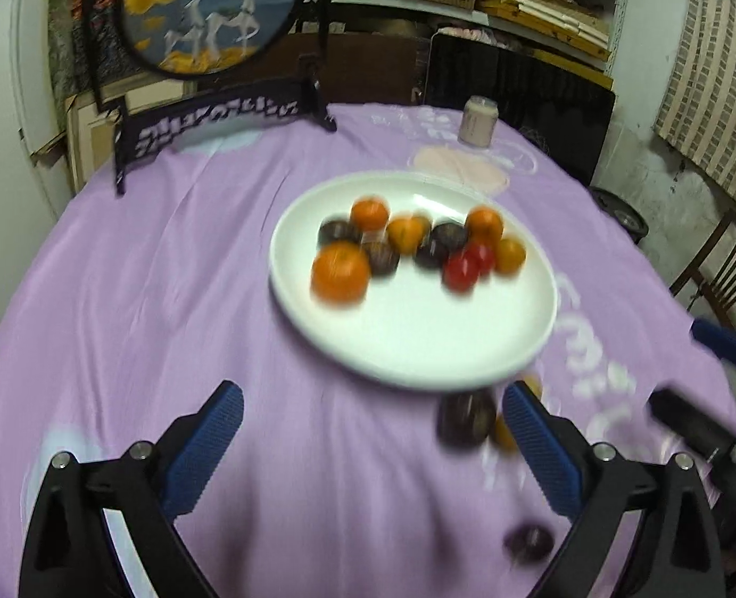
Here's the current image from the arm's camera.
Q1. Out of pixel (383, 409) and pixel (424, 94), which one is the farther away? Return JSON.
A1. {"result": "pixel (424, 94)"}

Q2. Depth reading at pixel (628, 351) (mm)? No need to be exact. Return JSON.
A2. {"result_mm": 256}

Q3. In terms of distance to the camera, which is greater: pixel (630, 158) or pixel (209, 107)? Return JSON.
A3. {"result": "pixel (630, 158)"}

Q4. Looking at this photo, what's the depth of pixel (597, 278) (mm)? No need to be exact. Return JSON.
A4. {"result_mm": 322}

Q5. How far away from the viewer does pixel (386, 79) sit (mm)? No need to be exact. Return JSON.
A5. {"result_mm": 1027}

